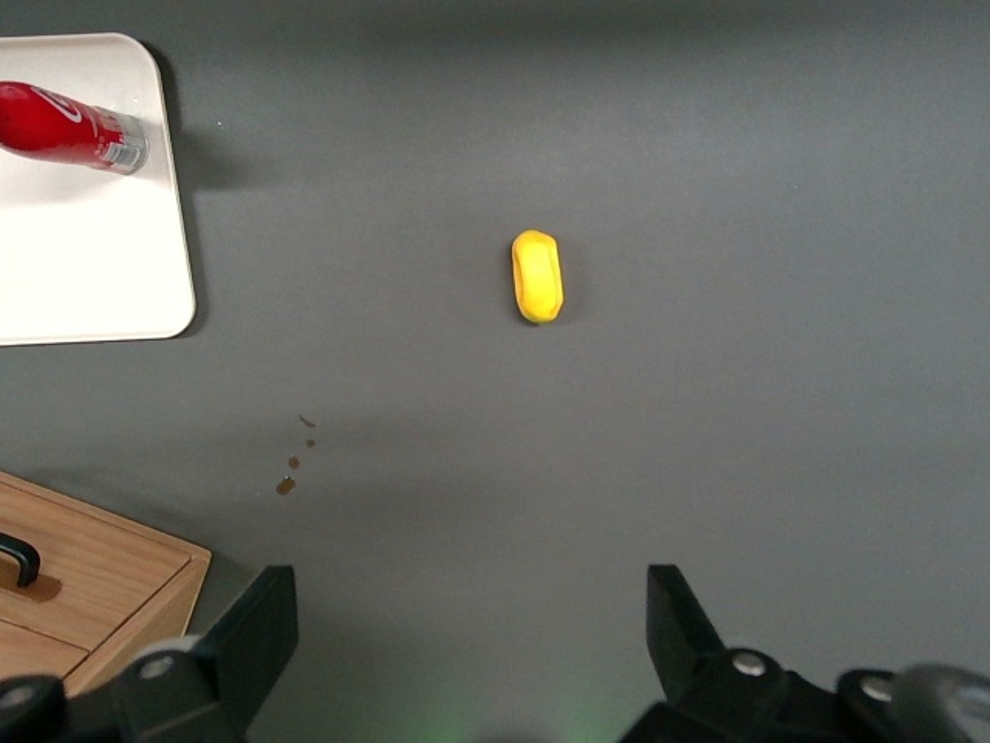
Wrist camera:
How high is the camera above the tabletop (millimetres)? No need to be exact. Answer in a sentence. It's 569 millimeters up.
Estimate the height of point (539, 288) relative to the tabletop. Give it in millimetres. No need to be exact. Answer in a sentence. It's 46 millimeters up.
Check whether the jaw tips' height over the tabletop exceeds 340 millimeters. yes
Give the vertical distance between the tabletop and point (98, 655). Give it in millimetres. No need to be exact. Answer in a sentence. Its height is 170 millimeters.
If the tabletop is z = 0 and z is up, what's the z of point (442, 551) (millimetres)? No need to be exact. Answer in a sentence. It's 0 millimeters up.
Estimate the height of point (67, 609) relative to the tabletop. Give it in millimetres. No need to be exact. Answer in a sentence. Its height is 136 millimeters.
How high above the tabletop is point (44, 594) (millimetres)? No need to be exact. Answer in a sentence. Its height is 129 millimeters.
